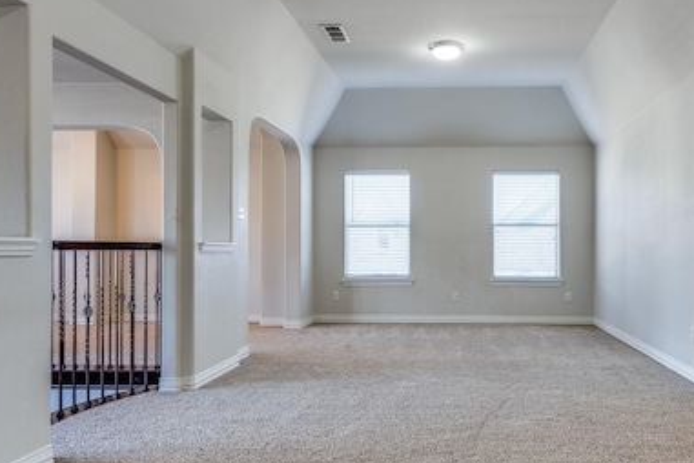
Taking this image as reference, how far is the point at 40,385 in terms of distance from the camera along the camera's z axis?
292cm

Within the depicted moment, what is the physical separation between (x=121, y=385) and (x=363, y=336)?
256cm

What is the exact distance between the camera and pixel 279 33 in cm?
523

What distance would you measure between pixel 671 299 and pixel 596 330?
2285mm

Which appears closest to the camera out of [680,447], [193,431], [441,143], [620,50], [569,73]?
[680,447]

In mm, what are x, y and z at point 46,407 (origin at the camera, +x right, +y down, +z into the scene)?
(-1386, 833, 2951)

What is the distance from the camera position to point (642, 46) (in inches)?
179

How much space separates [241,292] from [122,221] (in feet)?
14.6

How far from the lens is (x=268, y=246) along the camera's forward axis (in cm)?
818

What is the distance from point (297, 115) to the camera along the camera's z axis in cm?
667

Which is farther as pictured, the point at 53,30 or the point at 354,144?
the point at 354,144

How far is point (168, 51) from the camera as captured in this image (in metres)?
4.29

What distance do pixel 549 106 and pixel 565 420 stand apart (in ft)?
16.2

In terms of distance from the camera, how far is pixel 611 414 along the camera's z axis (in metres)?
3.27

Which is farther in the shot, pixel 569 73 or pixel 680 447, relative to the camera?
pixel 569 73

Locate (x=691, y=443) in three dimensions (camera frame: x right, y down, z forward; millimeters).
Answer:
(1784, 1105, 2702)

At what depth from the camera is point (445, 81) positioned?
695cm

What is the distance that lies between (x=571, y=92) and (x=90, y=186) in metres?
6.62

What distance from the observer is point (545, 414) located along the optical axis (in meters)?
3.33

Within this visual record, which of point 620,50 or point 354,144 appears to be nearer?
point 620,50

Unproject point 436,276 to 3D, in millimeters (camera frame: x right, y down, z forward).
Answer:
(1243, 613, 7735)

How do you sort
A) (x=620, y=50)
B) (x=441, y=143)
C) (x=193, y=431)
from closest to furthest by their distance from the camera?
(x=193, y=431) < (x=620, y=50) < (x=441, y=143)

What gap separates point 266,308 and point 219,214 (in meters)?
3.21
